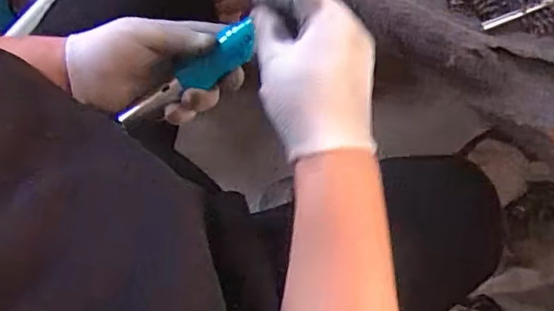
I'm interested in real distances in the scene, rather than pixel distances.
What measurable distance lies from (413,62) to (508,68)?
70 mm

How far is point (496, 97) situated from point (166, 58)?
25.8cm

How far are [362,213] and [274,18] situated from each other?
14.4 cm

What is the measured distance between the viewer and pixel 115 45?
1.338 ft

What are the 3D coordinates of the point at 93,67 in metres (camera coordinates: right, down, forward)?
(-0.142, -0.068, 0.413)

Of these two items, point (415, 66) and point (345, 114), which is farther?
point (415, 66)

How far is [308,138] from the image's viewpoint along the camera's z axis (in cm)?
31.4

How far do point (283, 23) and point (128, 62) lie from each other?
0.435 ft

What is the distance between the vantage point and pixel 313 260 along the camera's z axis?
319 mm

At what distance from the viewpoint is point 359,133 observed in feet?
1.047

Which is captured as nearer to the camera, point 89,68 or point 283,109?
point 283,109

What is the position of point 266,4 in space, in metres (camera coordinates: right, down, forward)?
(-0.008, -0.103, 0.365)

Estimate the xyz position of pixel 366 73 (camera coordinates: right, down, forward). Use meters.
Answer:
(0.055, -0.051, 0.330)

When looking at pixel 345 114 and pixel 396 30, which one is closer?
pixel 345 114

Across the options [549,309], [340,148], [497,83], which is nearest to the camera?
[340,148]

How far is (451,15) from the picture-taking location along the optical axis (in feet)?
1.358

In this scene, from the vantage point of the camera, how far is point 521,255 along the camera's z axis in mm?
831

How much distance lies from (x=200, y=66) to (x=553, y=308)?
2.456ft

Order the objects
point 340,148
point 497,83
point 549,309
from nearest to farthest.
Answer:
1. point 340,148
2. point 497,83
3. point 549,309

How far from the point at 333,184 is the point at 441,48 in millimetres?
162

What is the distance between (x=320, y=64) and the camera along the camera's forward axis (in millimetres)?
313

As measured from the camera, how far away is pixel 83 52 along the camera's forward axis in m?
0.418

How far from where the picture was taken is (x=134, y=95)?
0.434 metres
